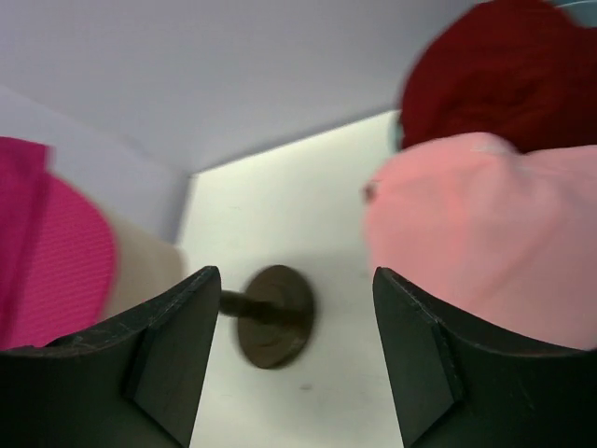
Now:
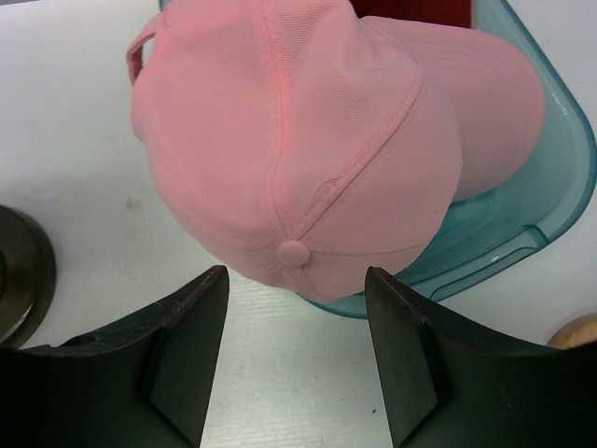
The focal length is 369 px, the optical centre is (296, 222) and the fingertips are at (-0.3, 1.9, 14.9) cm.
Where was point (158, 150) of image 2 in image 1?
[376, 256]
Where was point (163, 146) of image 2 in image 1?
[379, 254]
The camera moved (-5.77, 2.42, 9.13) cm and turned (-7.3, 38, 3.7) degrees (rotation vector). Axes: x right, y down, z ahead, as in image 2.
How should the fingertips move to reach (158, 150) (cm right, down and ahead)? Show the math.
Same point in image 1: (376, 256)
Lens distortion: small
With the camera's turn undone = (376, 256) rotated by (7.3, -38, -3.7) degrees = (118, 211)
Shift in y = 211 - 150 = 61 px
Pixels from centre = 211 - 222 = -11 px
Depth = (focal length * move down - pixels from centre * move ahead) / shift = (369 * 2.42 - (-11) * 9.13) / 61 = (892.98 - (-100.43)) / 61 = 993.41 / 61 = 16.3 cm
Right of the camera = (x - centre x) * depth / focal length = (158 - 296) * 16.3 / 369 = -6.1 cm
Down from the camera = (y - centre y) * depth / focal length = (150 - 222) * 16.3 / 369 = -3.2 cm
Offset = (right, down, depth) - fingertips = (-6.1, -3.2, 16.3) - (-0.3, 1.9, 14.9) = (-5.8, -5.1, 1.4) cm
Between the fingers? no
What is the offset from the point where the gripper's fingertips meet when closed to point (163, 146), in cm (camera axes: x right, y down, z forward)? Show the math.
Same point in image 1: (379, 254)
Lens distortion: small
With the camera's turn undone = (379, 254) rotated by (7.3, -38, -3.7) degrees = (122, 209)
Shift in y = 209 - 146 = 63 px
Pixels from centre = 209 - 222 = -13 px
Depth = (focal length * move down - pixels from centre * move ahead) / shift = (369 * 2.42 - (-13) * 9.13) / 63 = (892.98 - (-118.69)) / 63 = 1011.67 / 63 = 16.1 cm
Right of the camera = (x - centre x) * depth / focal length = (163 - 296) * 16.1 / 369 = -5.8 cm
Down from the camera = (y - centre y) * depth / focal length = (146 - 222) * 16.1 / 369 = -3.3 cm
Offset = (right, down, depth) - fingertips = (-5.8, -3.3, 16.1) - (-0.3, 1.9, 14.9) = (-5.5, -5.2, 1.2) cm
Between the fingers? no
